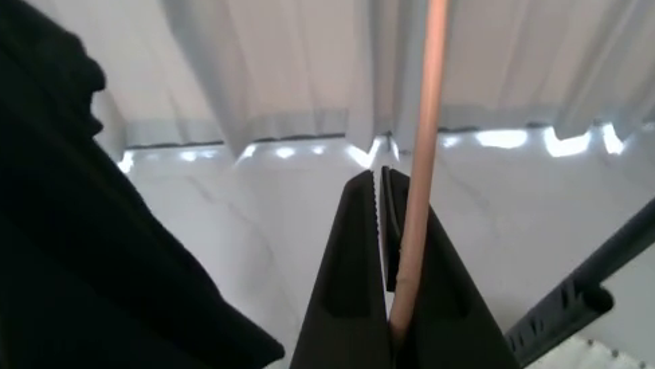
Compared to the surface at (224, 54), how much farther from the lens is the surface at (210, 193)?
A) 59 mm
B) 107 mm
C) 192 mm
D) 33 mm
C
depth check: the surface at (622, 244) beyond the surface at (263, 61)?
A) Yes
B) No
B
How much distance lies between the surface at (635, 299) and the surface at (270, 252), point to point?
A) 1566 mm
B) 971 mm
C) 602 mm
B
Camera distance of the surface at (635, 299)?
A) 4806 mm
B) 505 mm
C) 1070 mm
D) 2268 mm
C
